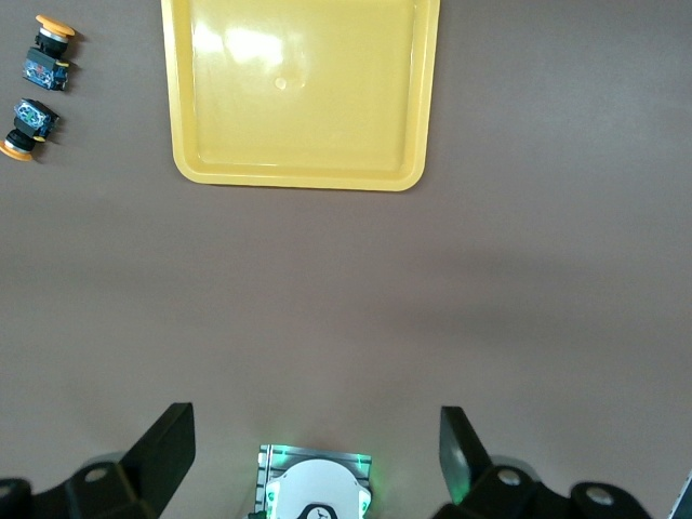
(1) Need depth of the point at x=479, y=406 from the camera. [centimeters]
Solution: 69.2 centimeters.
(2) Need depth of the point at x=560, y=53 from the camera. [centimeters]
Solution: 54.1 centimeters.
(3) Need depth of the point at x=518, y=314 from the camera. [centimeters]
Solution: 64.5 centimeters.
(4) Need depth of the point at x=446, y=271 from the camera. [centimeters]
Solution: 62.5 centimeters.
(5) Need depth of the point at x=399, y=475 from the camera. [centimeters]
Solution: 73.3 centimeters.
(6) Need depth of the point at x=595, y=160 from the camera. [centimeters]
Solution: 57.9 centimeters.
